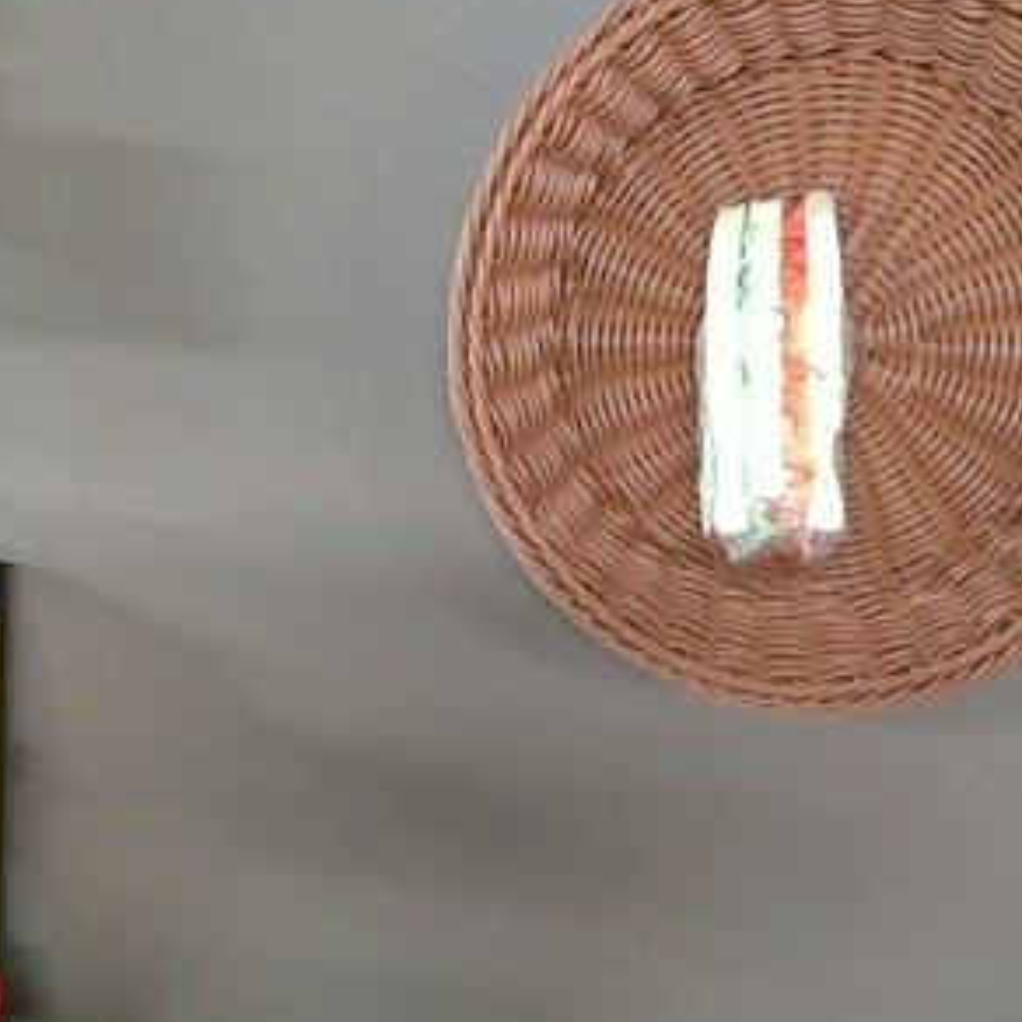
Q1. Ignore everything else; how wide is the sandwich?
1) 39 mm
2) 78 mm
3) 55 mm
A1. 3) 55 mm

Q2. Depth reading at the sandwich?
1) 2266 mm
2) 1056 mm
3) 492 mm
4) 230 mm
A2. 3) 492 mm

